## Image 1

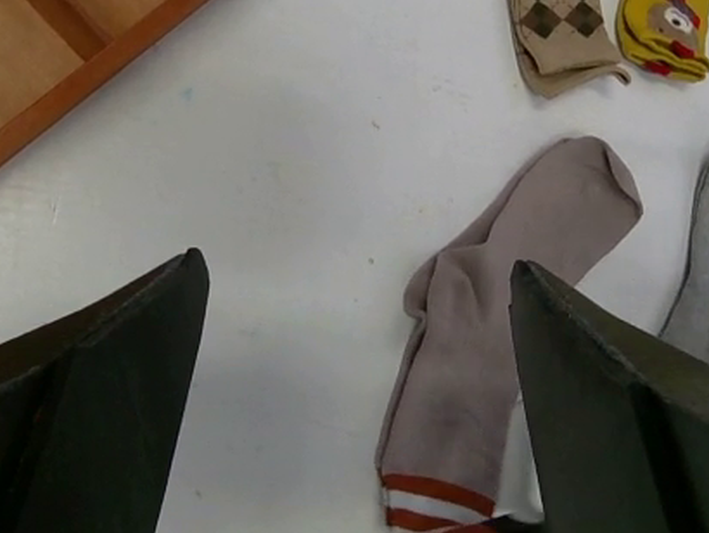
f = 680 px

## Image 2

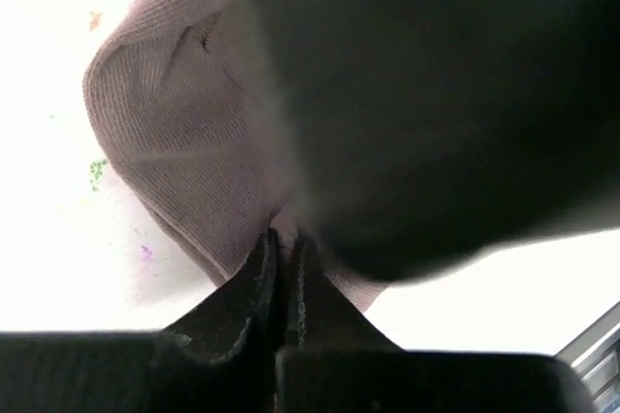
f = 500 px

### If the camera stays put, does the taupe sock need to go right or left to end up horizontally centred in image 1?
Left

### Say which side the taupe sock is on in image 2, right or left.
Left

